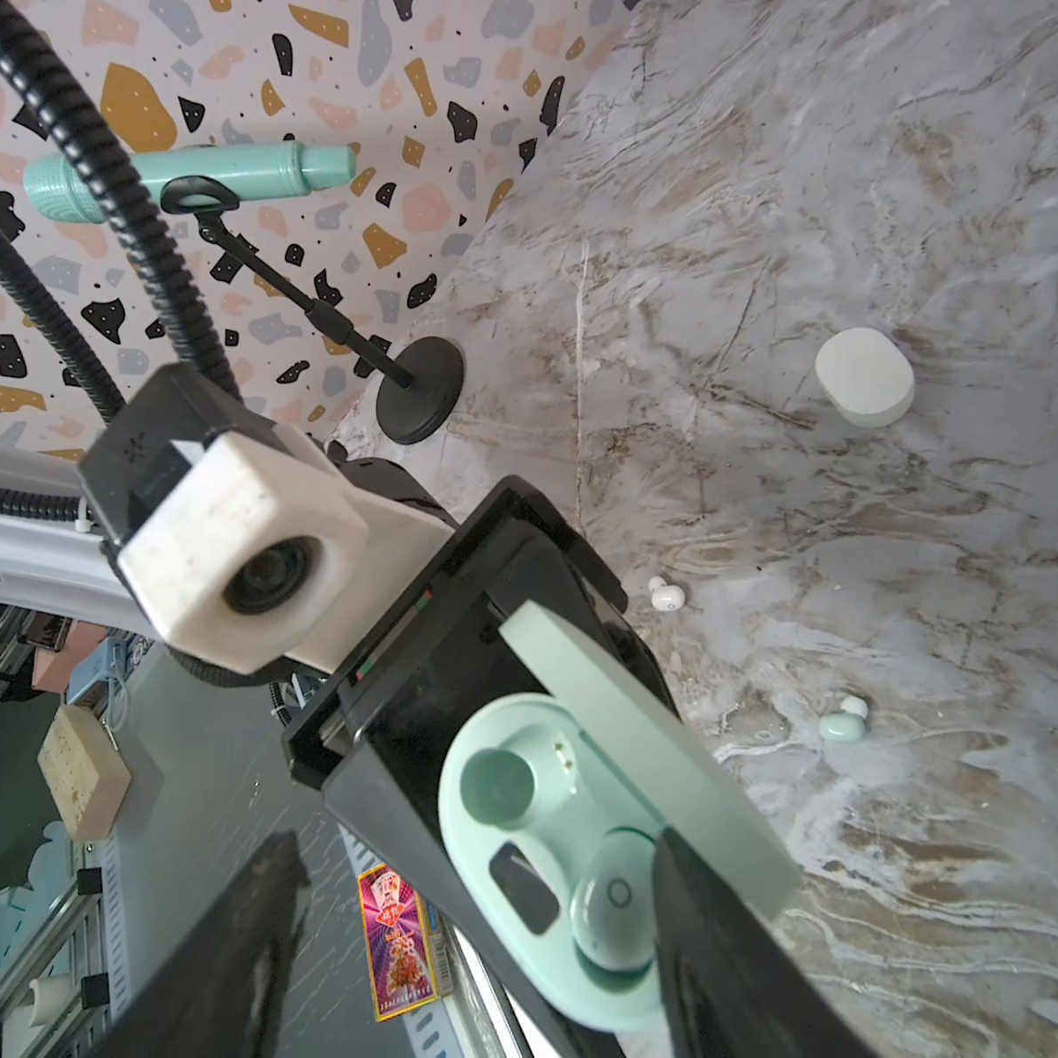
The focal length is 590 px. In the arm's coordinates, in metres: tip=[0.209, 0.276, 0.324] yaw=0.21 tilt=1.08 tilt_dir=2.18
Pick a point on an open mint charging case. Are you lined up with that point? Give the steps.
Open mint charging case: at (545, 830)
Going straight down, the gripper lands at: (552, 859)
Offset right in the image: about -0.001 m
Offset up in the image: about 0.005 m
Image right, in the arm's axes = (cos(yaw), sin(yaw)) = (cos(0.21), sin(0.21)) = (0.978, 0.208)
Image up, in the arm's axes = (-sin(yaw), cos(yaw)) = (-0.208, 0.978)
Move = offset right * image right + offset up * image up = -0.001 * (0.978, 0.208) + 0.005 * (-0.208, 0.978) = (-0.002, 0.005) m
Target = tip + move = (0.209, 0.276) + (-0.002, 0.005) = (0.207, 0.281) m
Length of the move = sqrt((-0.002)^2 + 0.005^2) = 0.005 m
Lined up (within 0.02 m)? 0.005 < 0.02, so yes
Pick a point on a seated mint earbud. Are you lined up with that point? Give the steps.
Seated mint earbud: at (614, 902)
Going straight down, the gripper lands at: (552, 859)
Offset right in the image: about 0.012 m
Offset up in the image: about -0.006 m
Image right, in the arm's axes = (cos(yaw), sin(yaw)) = (cos(0.21), sin(0.21)) = (0.978, 0.208)
Image up, in the arm's axes = (-sin(yaw), cos(yaw)) = (-0.208, 0.978)
Move = offset right * image right + offset up * image up = 0.012 * (0.978, 0.208) + (-0.006) * (-0.208, 0.978) = (0.013, -0.003) m
Target = tip + move = (0.209, 0.276) + (0.013, -0.003) = (0.222, 0.273) m
Length of the move = sqrt(0.013^2 + (-0.003)^2) = 0.013 m
Lined up (within 0.02 m)? 0.013 < 0.02, so yes
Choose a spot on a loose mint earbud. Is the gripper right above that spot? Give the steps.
Loose mint earbud: at (843, 724)
Going straight down, the gripper lands at: (552, 859)
Offset right in the image: about 0.032 m
Offset up in the image: about 0.058 m
Image right, in the arm's axes = (cos(yaw), sin(yaw)) = (cos(0.21), sin(0.21)) = (0.978, 0.208)
Image up, in the arm's axes = (-sin(yaw), cos(yaw)) = (-0.208, 0.978)
Move = offset right * image right + offset up * image up = 0.032 * (0.978, 0.208) + 0.058 * (-0.208, 0.978) = (0.019, 0.063) m
Target = tip + move = (0.209, 0.276) + (0.019, 0.063) = (0.228, 0.339) m
Length of the move = sqrt(0.019^2 + 0.063^2) = 0.066 m
Lined up (within 0.02 m)? 0.066 >= 0.02, so no
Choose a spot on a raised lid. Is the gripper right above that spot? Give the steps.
Raised lid: at (633, 724)
Going straight down, the gripper lands at: (552, 859)
Offset right in the image: about 0.029 m
Offset up in the image: about 0.017 m
Image right, in the arm's axes = (cos(yaw), sin(yaw)) = (cos(0.21), sin(0.21)) = (0.978, 0.208)
Image up, in the arm's axes = (-sin(yaw), cos(yaw)) = (-0.208, 0.978)
Move = offset right * image right + offset up * image up = 0.029 * (0.978, 0.208) + 0.017 * (-0.208, 0.978) = (0.025, 0.023) m
Target = tip + move = (0.209, 0.276) + (0.025, 0.023) = (0.234, 0.299) m
Length of the move = sqrt(0.025^2 + 0.023^2) = 0.034 m
Lined up (within 0.02 m)? 0.034 >= 0.02, so no
